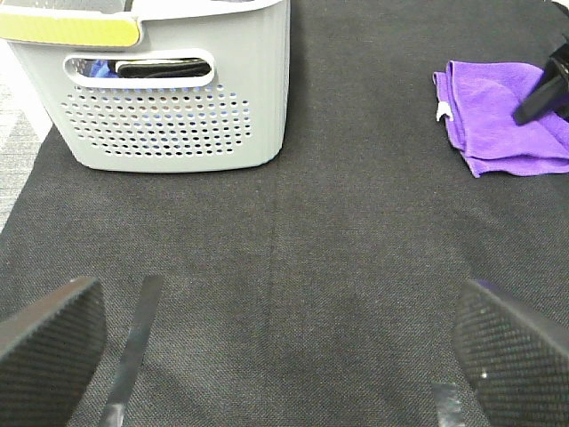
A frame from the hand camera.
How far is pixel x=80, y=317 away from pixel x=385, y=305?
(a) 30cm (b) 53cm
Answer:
a
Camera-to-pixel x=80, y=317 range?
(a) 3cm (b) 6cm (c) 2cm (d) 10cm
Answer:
d
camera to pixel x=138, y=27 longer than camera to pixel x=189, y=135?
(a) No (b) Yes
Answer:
a
